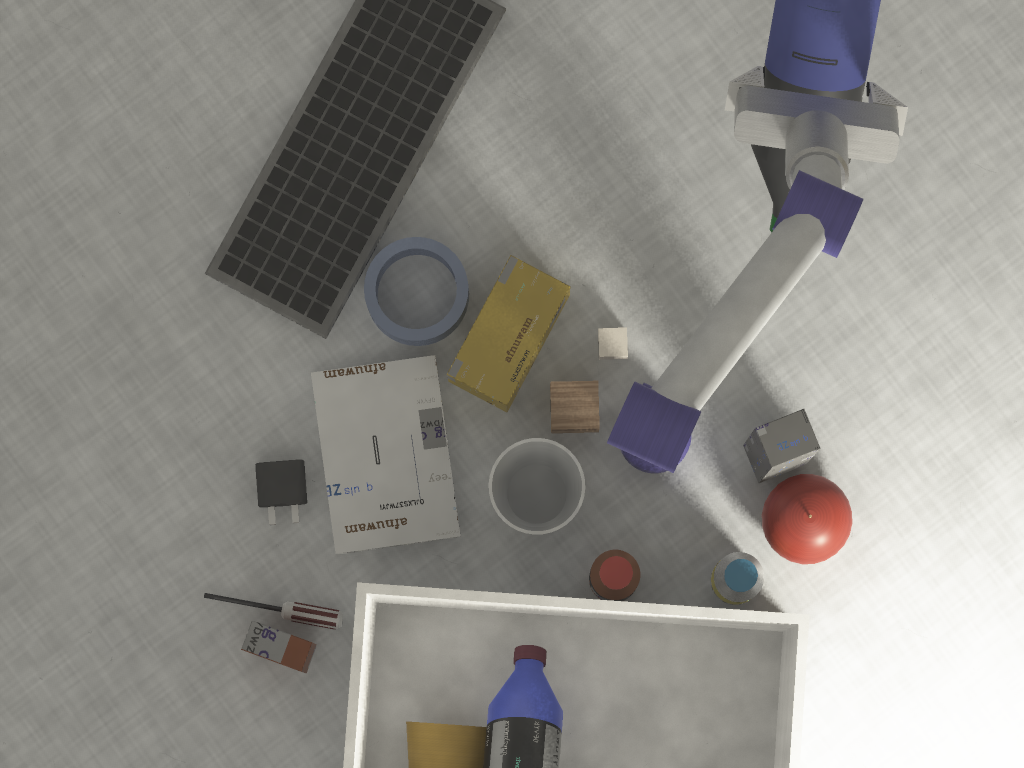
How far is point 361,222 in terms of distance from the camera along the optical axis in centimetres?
363.1

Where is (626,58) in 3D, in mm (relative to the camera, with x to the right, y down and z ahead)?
(109, -310, 3661)

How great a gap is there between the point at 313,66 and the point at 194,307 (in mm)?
256

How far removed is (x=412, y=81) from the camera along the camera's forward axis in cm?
364.3

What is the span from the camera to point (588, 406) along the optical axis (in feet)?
11.764

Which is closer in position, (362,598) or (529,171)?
(362,598)

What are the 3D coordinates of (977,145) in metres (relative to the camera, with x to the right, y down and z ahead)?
(0.442, -0.226, 3.652)

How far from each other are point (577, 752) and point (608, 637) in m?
0.111

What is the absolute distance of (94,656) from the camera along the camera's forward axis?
361.1cm

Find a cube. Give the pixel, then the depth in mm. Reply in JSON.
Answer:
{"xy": [574, 407], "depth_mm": 3586}

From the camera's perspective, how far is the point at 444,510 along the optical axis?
11.828ft

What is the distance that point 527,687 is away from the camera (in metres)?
3.512

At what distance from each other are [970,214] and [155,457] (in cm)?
80.4

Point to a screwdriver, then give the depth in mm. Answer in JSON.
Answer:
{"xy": [295, 612], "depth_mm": 3597}

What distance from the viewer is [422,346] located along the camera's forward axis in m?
3.637

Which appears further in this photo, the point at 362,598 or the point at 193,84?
the point at 193,84

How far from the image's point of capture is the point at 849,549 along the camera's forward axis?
11.865 ft

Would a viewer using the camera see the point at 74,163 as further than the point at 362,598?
Yes

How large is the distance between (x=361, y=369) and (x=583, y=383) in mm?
211
